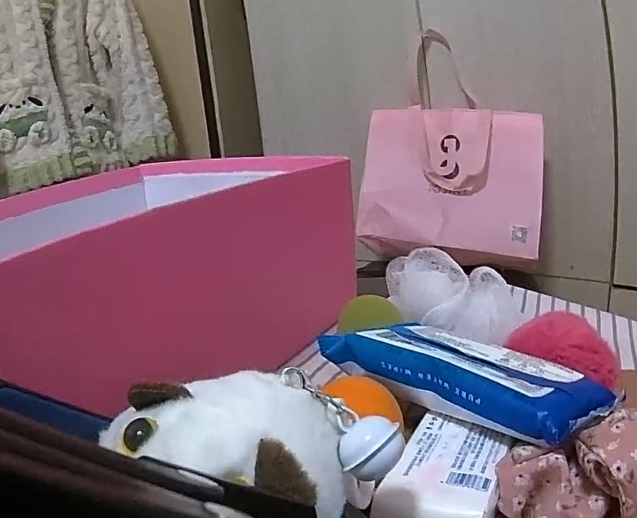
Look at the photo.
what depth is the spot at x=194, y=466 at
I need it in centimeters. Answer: Approximately 11.3cm.
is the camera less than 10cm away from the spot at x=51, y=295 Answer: no
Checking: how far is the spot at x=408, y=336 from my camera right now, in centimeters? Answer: 25.4cm.
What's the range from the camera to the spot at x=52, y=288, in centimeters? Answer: 17.8cm.
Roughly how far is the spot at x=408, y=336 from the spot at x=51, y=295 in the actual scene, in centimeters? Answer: About 15.6cm, straight-line.
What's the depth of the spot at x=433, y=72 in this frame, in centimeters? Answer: Roughly 99.7cm from the viewpoint.
